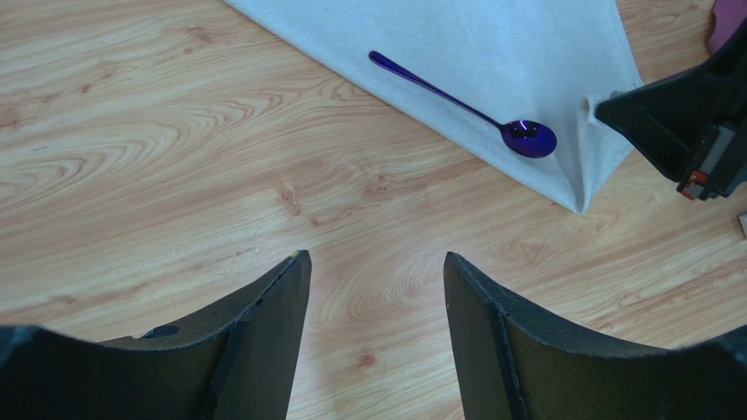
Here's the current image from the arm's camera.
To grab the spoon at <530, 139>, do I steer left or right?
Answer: Hmm, right.
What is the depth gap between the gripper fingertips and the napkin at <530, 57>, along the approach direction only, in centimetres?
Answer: Looks like 31.3cm.
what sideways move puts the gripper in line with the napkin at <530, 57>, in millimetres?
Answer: For the napkin at <530, 57>: 163mm right.
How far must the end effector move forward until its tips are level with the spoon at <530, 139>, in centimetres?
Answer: Approximately 22.5cm.
